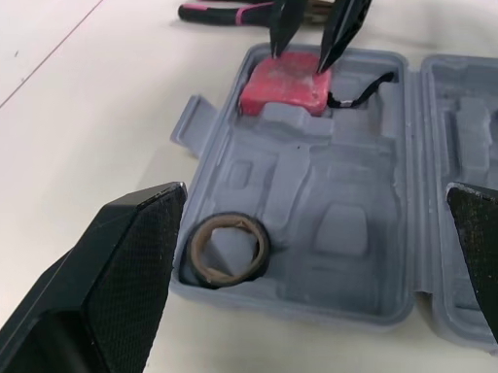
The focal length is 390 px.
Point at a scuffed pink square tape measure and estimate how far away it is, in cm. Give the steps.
Location: (284, 86)
Edge pixels: (247, 83), (330, 83)
Size in the image = 330 - 247 = 83 px
Real size ≈ 5.7 cm
Depth = focal length × real size / size in the image = 390 × 5.7 / 83 = 26.8 cm
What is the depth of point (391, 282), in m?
0.181
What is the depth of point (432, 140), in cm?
22.5
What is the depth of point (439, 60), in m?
0.268
